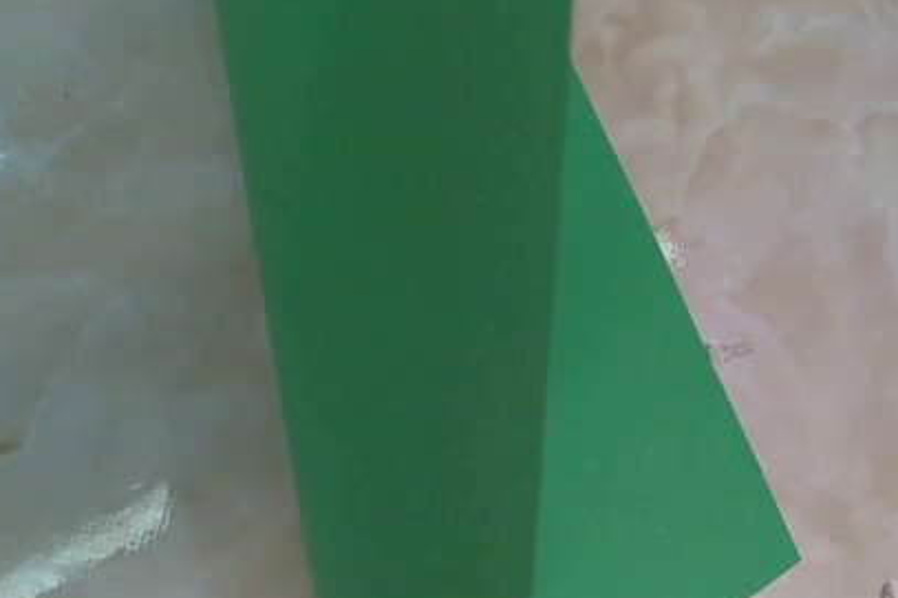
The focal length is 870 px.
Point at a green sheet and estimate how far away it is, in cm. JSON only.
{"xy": [396, 23], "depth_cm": 17.1}
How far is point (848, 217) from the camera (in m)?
0.197
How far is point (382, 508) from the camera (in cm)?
16.9
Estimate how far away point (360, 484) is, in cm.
16.8
